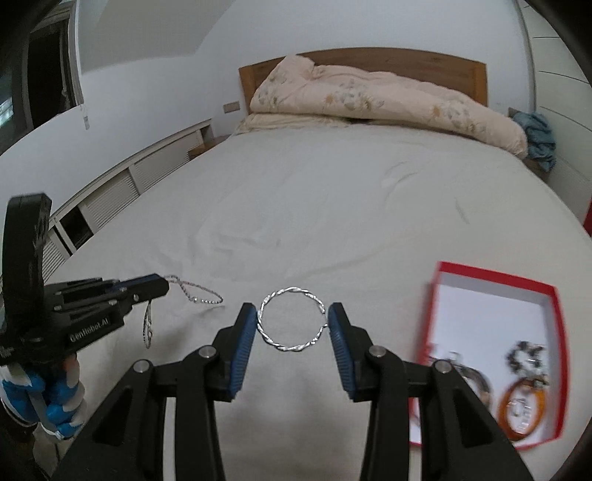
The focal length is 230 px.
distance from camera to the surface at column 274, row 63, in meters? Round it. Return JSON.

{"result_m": 1.25}

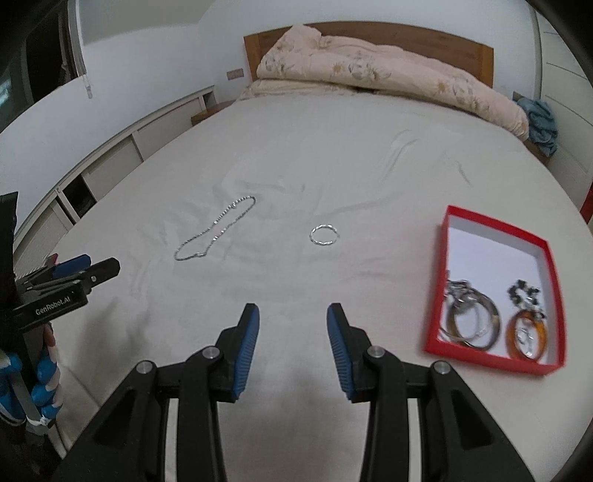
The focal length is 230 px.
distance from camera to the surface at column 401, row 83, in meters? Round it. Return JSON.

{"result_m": 0.82}

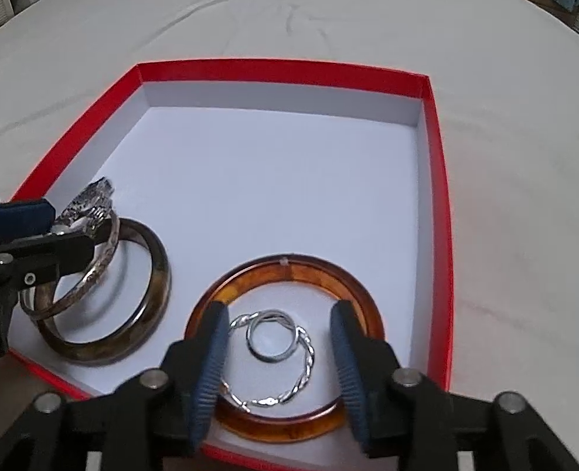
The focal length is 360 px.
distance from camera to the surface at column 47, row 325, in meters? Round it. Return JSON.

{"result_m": 0.13}

